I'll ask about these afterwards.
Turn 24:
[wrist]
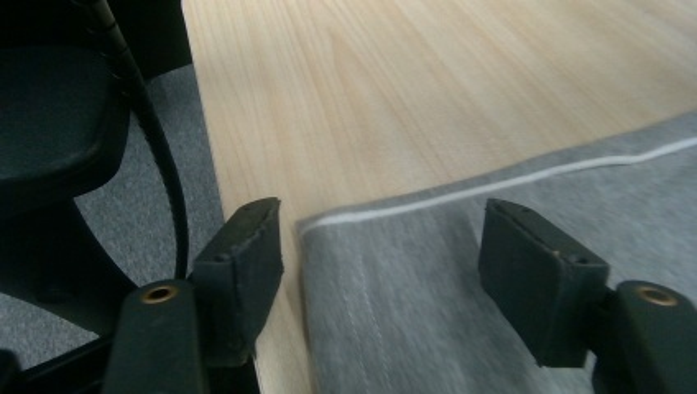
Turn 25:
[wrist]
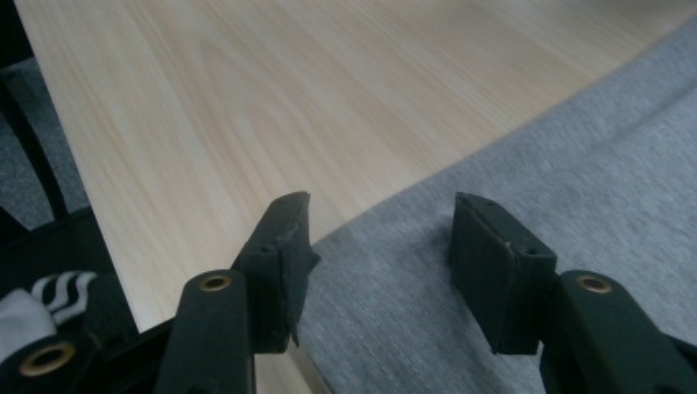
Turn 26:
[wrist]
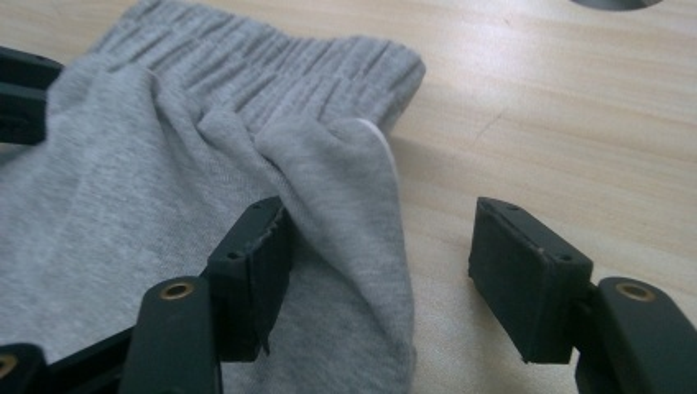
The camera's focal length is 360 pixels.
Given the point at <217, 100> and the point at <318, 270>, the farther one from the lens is the point at <217, 100>.
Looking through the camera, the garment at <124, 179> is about 106 mm away.
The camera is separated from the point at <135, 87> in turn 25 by 158 mm.
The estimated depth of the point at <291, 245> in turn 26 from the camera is 96 mm.
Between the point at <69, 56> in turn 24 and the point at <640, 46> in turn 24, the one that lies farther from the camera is the point at <69, 56> in turn 24.
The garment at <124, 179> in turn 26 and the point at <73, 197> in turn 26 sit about 24 mm from each other.
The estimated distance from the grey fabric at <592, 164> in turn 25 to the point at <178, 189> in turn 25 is 146 mm.
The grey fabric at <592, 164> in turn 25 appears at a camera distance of 119 mm.
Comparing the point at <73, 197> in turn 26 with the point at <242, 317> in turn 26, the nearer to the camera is the point at <242, 317> in turn 26.
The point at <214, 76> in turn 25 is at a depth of 161 mm.
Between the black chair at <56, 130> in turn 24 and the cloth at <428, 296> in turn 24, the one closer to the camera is the cloth.
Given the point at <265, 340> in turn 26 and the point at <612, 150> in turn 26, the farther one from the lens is the point at <612, 150> in turn 26.
